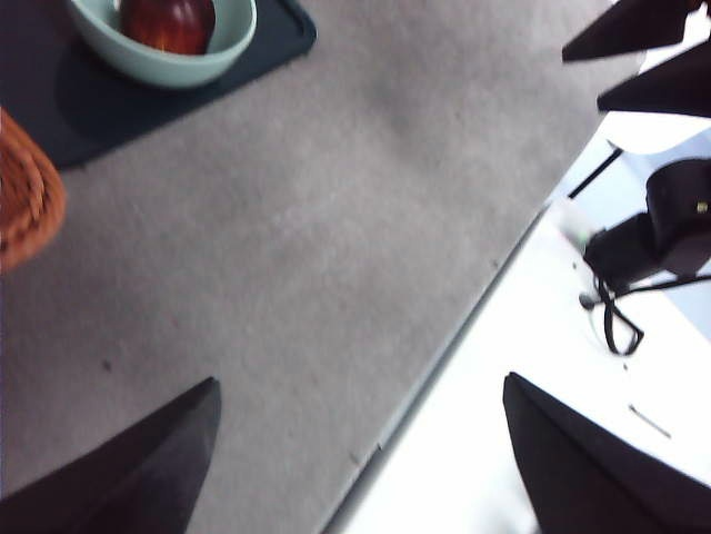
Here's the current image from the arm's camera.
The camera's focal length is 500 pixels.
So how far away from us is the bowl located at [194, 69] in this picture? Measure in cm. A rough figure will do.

The camera is 32 centimeters from the bowl located at [194, 69].

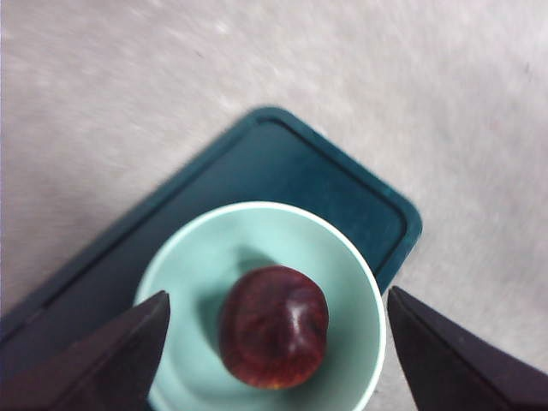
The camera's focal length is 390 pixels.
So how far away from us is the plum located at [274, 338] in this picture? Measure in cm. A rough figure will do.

The camera is 19 centimeters from the plum located at [274, 338].

